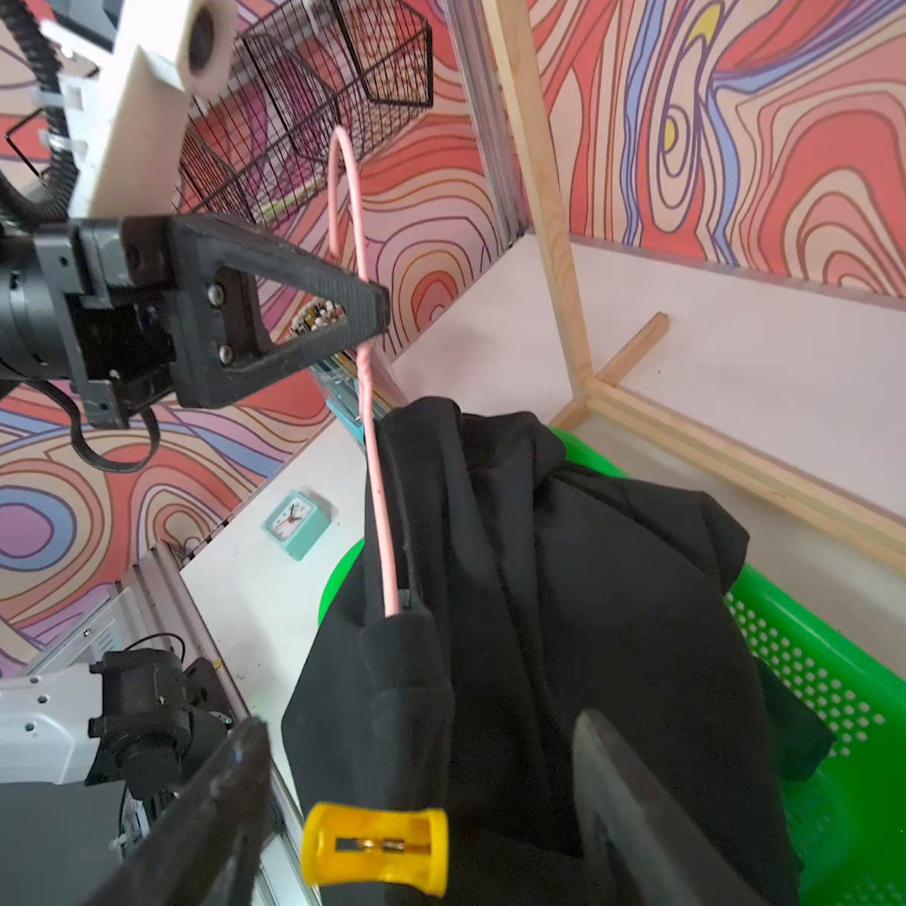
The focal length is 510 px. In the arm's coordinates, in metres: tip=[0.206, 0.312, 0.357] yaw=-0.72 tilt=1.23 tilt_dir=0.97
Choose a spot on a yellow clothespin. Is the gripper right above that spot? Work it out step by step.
Yellow clothespin: at (361, 844)
Where the gripper would land: (562, 863)
Error right in the picture ≈ -0.025 m
Error up in the picture ≈ -0.010 m (measured parallel to the ground, though from here the point appears above the landing spot)
Picture right, in the arm's axes = (cos(yaw), sin(yaw)) = (cos(-0.72), sin(-0.72)) = (0.752, -0.659)
Picture up, in the arm's axes = (-sin(yaw), cos(yaw)) = (0.659, 0.752)
Move = error right × picture right + error up × picture up = -0.025 × (0.752, -0.659) + (-0.010) × (0.659, 0.752) = (-0.025, 0.009) m
Goal = tip + move = (0.206, 0.312) + (-0.025, 0.009) = (0.181, 0.321) m
Distance to move = √((-0.025)² + 0.009²) = 0.027 m
Lined up (within 0.02 m)? 0.027 ≥ 0.02, so no
